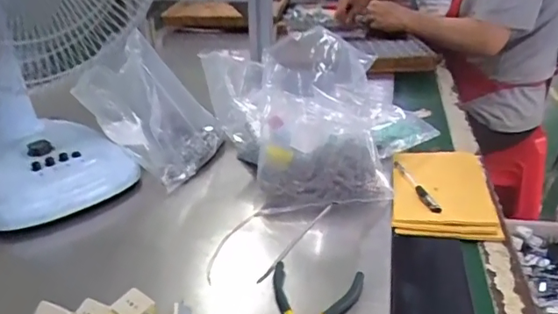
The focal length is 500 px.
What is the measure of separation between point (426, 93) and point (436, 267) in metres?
0.581

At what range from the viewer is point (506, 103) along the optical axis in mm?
1372

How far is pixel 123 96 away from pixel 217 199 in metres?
0.208

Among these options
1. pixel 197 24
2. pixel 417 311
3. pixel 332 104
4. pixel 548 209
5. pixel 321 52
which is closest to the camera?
pixel 417 311

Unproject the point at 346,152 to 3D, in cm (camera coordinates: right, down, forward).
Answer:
(8.7, -0.6, 64.6)

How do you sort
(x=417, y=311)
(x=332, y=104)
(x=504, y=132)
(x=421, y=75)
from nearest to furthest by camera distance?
(x=417, y=311) → (x=332, y=104) → (x=421, y=75) → (x=504, y=132)

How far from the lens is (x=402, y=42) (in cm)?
118.0

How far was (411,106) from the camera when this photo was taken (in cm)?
102.7

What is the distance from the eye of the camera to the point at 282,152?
0.715m

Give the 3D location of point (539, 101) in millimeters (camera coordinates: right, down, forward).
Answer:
(772, -165, 1486)

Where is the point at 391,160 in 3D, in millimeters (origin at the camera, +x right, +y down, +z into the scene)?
(171, 5, 761)

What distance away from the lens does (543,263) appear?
132.8cm

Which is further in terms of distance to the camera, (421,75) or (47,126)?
(421,75)

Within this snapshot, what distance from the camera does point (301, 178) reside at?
25.42 inches

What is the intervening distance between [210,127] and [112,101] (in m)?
0.151

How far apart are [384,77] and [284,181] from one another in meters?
0.568

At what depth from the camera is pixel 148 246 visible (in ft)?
2.420

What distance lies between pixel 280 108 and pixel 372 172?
0.551 feet

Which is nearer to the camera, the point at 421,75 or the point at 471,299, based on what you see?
the point at 471,299

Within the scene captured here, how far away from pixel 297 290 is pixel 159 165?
0.954ft

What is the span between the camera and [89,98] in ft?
2.474

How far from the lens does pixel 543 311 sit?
92.5 cm
